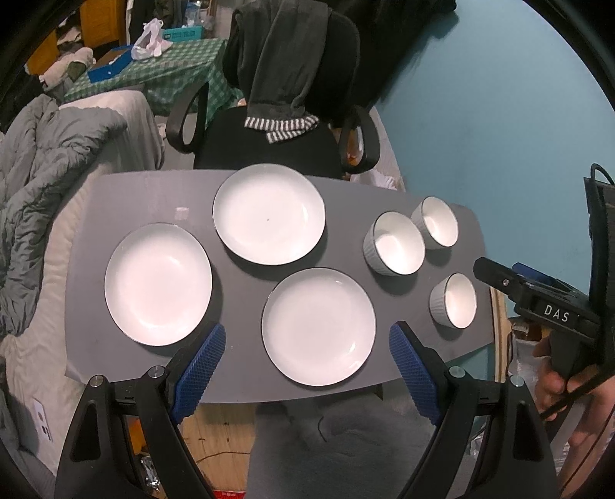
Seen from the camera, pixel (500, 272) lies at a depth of 12.3cm.
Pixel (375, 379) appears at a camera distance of 34.1cm.
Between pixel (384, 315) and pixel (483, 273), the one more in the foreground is pixel (483, 273).
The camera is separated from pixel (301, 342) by 32.6cm.
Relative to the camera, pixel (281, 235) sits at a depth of 36.2cm.
